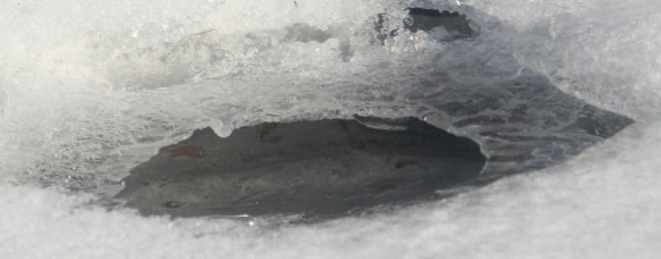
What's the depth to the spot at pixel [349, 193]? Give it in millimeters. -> 1078 millimeters.
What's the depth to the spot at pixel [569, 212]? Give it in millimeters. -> 978 millimeters.
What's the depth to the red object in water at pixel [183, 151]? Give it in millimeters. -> 1141 millimeters.
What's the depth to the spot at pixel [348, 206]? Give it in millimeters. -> 1053 millimeters.
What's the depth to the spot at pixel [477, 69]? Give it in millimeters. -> 1178 millimeters.
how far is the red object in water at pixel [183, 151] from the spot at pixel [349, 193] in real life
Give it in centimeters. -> 19.4 centimeters.
